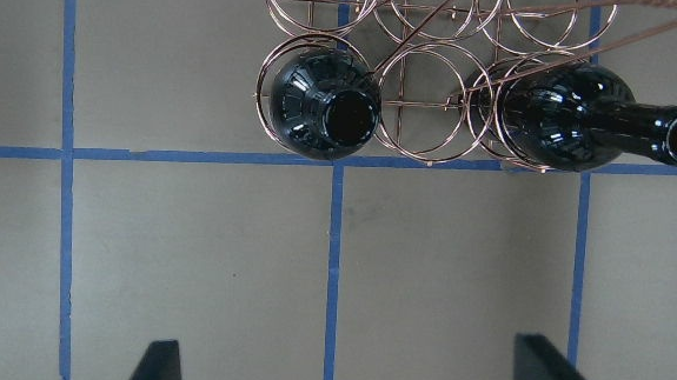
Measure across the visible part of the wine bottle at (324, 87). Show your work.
Physical size ≈ 7.0 cm
Opposite edges: (324, 47), (324, 159)
Size in the image = 159 - 47 = 112 px
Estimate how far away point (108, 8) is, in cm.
47.8
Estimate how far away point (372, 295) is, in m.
0.509
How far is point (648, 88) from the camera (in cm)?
51.3
